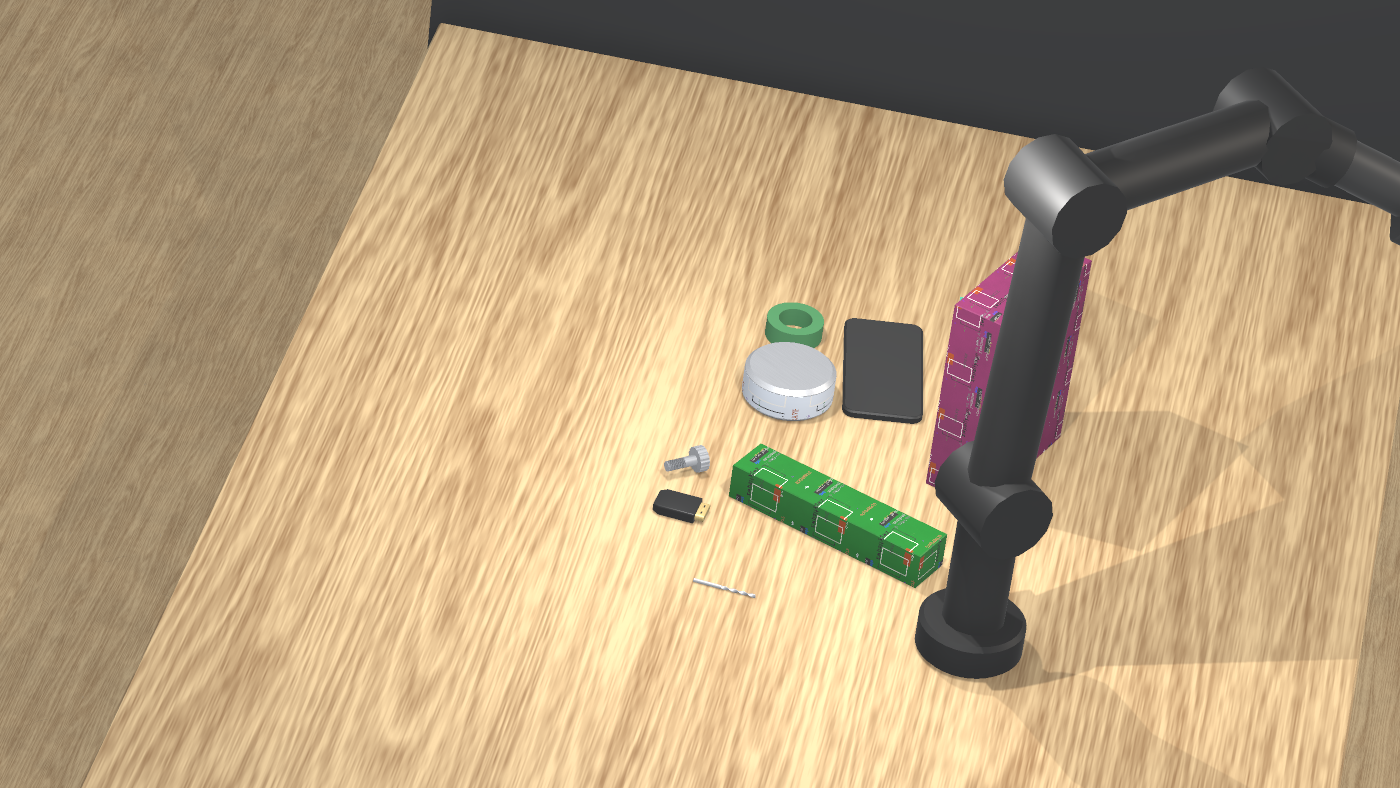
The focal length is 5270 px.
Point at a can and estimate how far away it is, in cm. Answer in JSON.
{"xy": [789, 381], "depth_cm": 484.0}
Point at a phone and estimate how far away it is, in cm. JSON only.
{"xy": [883, 371], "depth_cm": 491.6}
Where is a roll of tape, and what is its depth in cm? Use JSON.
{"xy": [794, 318], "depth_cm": 497.2}
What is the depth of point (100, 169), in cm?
641.6
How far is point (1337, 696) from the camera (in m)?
4.60
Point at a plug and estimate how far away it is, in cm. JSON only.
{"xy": [680, 506], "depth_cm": 470.6}
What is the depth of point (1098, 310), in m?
5.05
